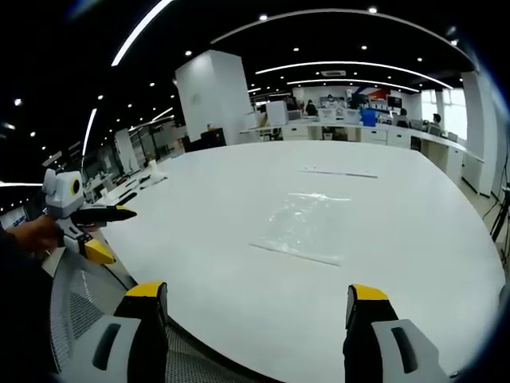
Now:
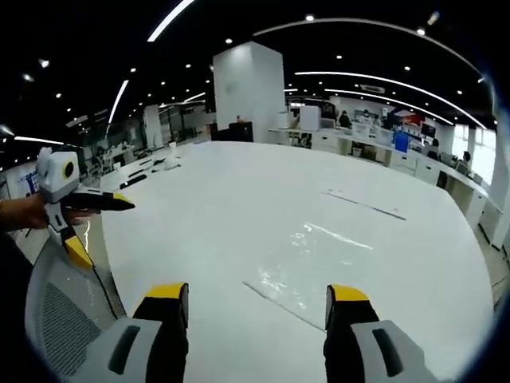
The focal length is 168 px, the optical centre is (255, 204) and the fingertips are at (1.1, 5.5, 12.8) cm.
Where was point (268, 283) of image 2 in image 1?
[271, 240]
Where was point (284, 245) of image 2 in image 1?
[276, 212]
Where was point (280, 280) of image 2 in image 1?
[281, 236]
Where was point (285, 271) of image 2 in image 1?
[284, 230]
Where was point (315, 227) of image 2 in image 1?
[299, 194]
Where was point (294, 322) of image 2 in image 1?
[304, 263]
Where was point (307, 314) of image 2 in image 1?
[315, 255]
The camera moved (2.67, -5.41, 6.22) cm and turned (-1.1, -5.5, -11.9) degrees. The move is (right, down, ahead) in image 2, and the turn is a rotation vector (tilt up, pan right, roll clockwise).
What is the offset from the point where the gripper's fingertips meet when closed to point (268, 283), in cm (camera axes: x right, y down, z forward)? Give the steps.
Same point in image 1: (271, 240)
Lens distortion: too large to triangulate
Depth ≈ 24.5 cm
Right of the camera ≈ 2.0 cm
Down from the camera ≈ 12.5 cm
Offset = (right, down, depth) − fingertips = (2.0, 12.5, 24.5) − (1.1, 5.5, 12.8) = (0.9, 7.0, 11.7) cm
Is that point where the fingertips would close? no
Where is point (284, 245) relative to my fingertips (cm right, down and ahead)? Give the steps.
Same point in image 1: (276, 212)
Lens distortion: small
Without the rotation = (276, 212) rotated by (1.1, 5.5, 11.9) degrees = (291, 215)
Disparity in y = 215 − 245 = -30 px
Pixels from centre = 215 − 204 = 11 px
Depth = (focal length × move down − pixels from centre × move ahead) ÷ disparity = (168 × (-5.41) − 11 × 6.22) ÷ (-30) = (-908.88 − 68.42) ÷ (-30) = -977.3 ÷ (-30) = 32.6 cm
Right of the camera ≈ 5.6 cm
Down from the camera ≈ 8.2 cm
Offset = (right, down, depth) − fingertips = (5.6, 8.2, 32.6) − (1.1, 5.5, 12.8) = (4.5, 2.7, 19.8) cm
Is that point where the fingertips would close? no
